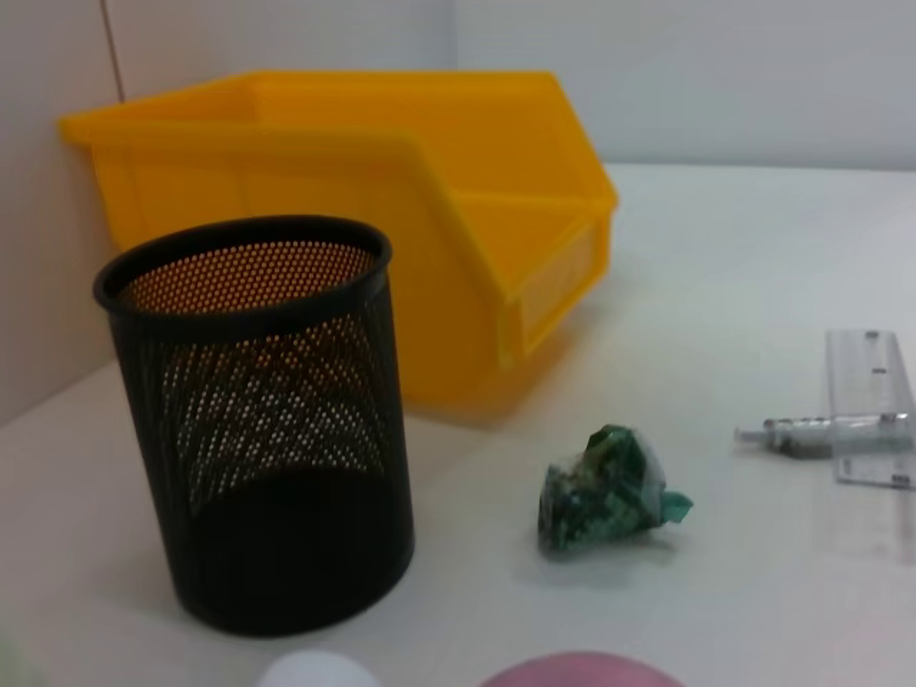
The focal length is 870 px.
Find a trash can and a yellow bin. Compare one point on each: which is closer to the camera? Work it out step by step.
Trash can: at (252, 329), depth ≈ 21.7 cm
Yellow bin: at (475, 168), depth ≈ 45.2 cm
Comparison: 21.7 < 45.2
Closer: trash can
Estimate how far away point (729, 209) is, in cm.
60.9
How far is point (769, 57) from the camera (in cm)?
68.0
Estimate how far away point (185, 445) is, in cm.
23.5
